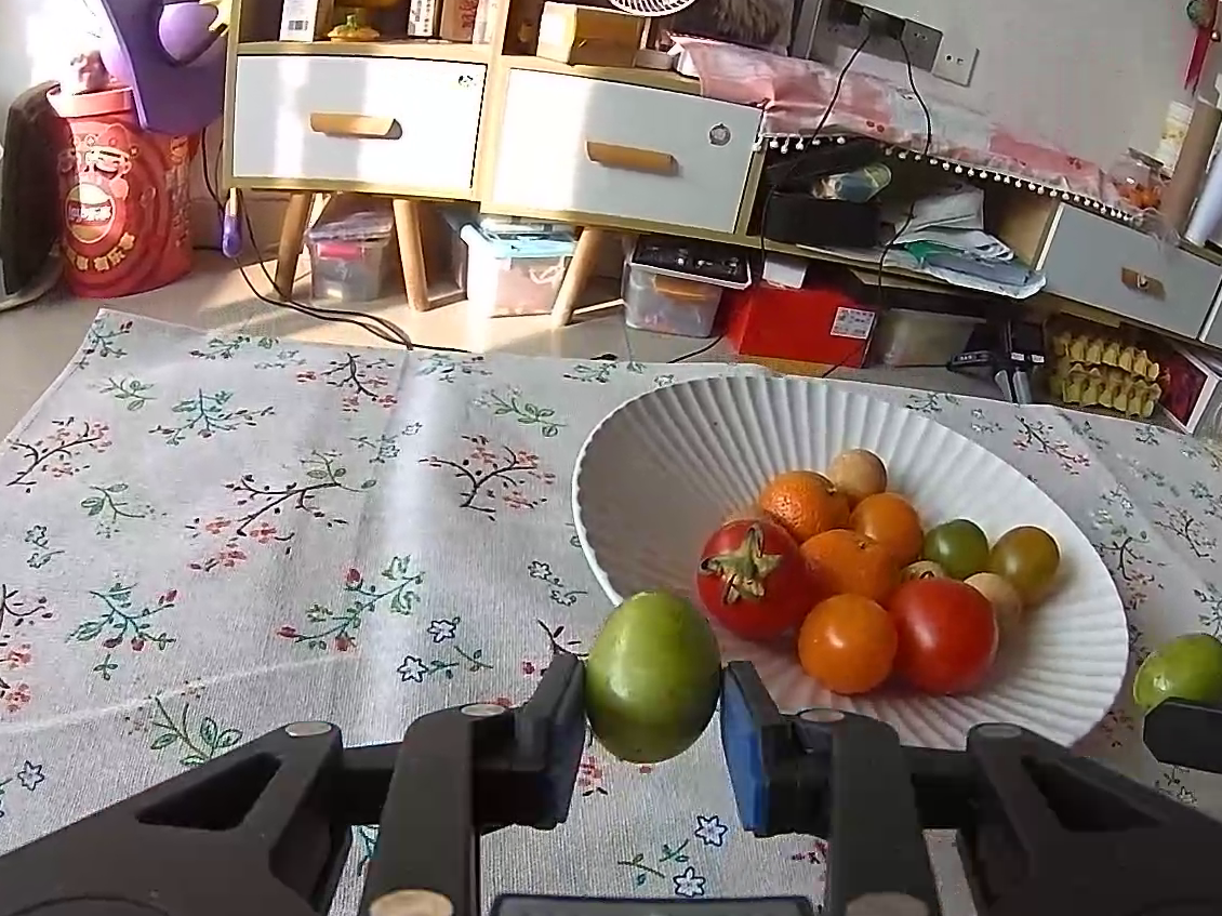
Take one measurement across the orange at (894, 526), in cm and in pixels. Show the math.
Real span ≈ 2.9 cm
Edges: (862, 500), (921, 549)
Span in pixels = √((921 - 862)² + (549 - 500)²) = 77 px
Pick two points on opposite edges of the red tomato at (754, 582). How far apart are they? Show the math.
Real span ≈ 3.7 cm
Edges: (725, 524), (780, 634)
Span in pixels = √((780 - 725)² + (634 - 524)²) = 123 px
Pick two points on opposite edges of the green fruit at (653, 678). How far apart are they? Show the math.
Real span ≈ 3.1 cm
Edges: (653, 592), (653, 761)
Span in pixels = 761 - 592 = 169 px
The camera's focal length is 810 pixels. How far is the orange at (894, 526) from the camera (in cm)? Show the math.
Depth = focal length × real span / span in pixels = 810 × 2.9 / 77 = 30.5 cm
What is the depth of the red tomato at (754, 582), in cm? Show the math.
Depth = focal length × real span / span in pixels = 810 × 3.7 / 123 = 24.4 cm
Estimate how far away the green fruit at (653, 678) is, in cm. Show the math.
Depth = focal length × real span / span in pixels = 810 × 3.1 / 169 = 14.9 cm
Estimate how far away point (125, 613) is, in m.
0.22
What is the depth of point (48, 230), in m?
0.98
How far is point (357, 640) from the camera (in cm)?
24.2
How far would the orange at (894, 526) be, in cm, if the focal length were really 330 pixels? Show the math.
Depth = focal length × real span / span in pixels = 330 × 2.9 / 77 = 12.4 cm
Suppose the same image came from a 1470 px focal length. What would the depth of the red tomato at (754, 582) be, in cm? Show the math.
Depth = focal length × real span / span in pixels = 1470 × 3.7 / 123 = 44.2 cm
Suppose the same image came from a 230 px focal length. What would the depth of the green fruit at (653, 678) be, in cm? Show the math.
Depth = focal length × real span / span in pixels = 230 × 3.1 / 169 = 4.2 cm
